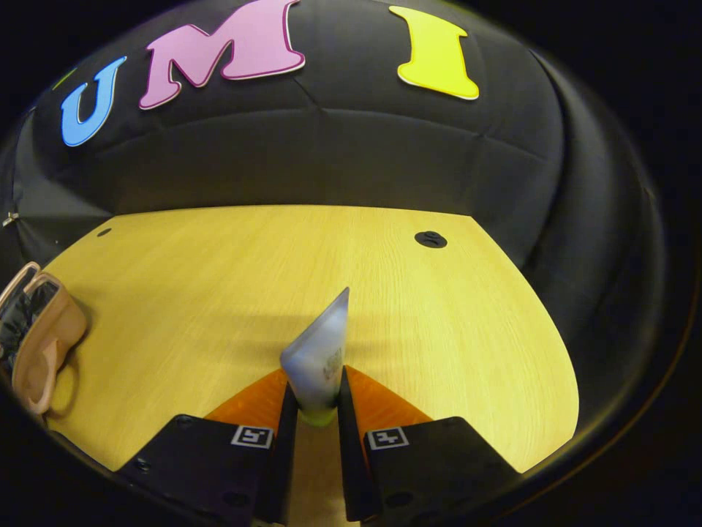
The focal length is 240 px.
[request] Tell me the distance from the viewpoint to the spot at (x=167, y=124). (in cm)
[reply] ~29.3 centimeters.
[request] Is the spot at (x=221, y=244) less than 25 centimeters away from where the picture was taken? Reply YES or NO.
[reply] NO.
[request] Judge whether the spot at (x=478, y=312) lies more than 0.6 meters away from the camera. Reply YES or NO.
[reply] NO.
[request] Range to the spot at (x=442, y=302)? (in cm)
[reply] ~26.4 centimeters.
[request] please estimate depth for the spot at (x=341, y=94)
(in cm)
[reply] ~31.0 centimeters.
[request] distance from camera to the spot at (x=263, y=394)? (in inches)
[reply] ~3.8 inches.
